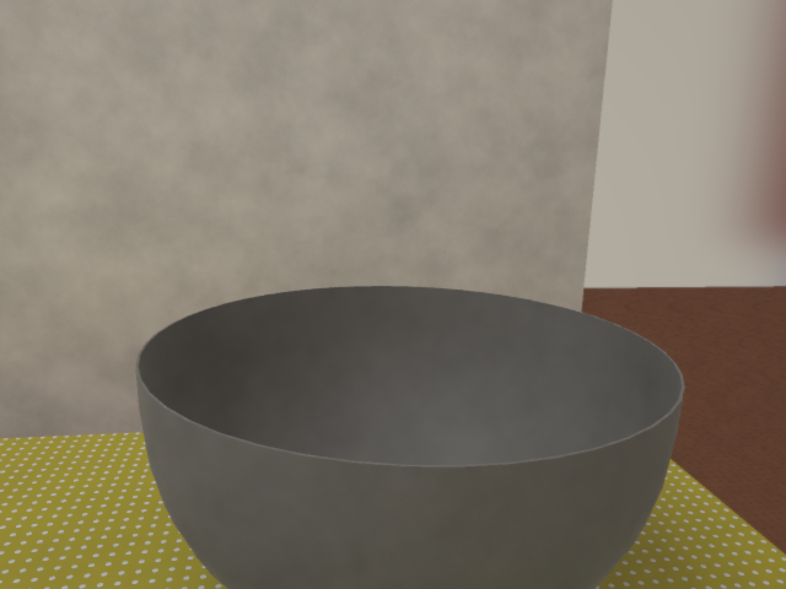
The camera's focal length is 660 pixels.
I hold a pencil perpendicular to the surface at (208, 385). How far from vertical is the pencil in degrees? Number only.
78
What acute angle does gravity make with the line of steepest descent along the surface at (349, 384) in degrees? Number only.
22
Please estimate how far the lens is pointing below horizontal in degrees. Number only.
14
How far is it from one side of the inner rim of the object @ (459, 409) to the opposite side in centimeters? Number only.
24
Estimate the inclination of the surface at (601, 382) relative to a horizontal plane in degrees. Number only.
83
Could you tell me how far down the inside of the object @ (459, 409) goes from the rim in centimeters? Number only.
12
